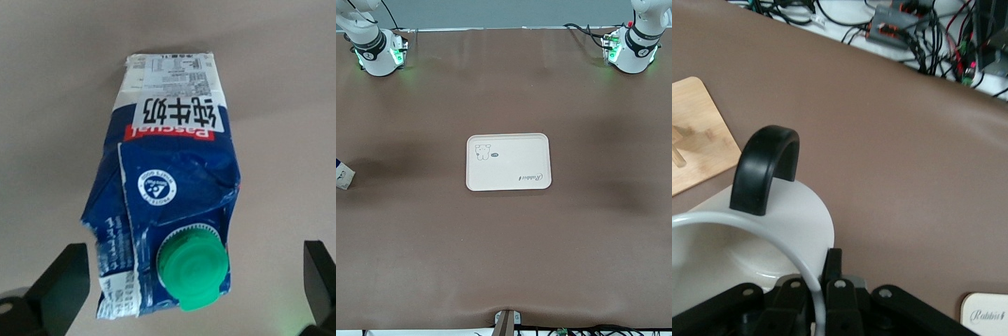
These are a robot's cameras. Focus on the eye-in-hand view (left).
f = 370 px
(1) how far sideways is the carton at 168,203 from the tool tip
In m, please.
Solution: 0.012 metres left
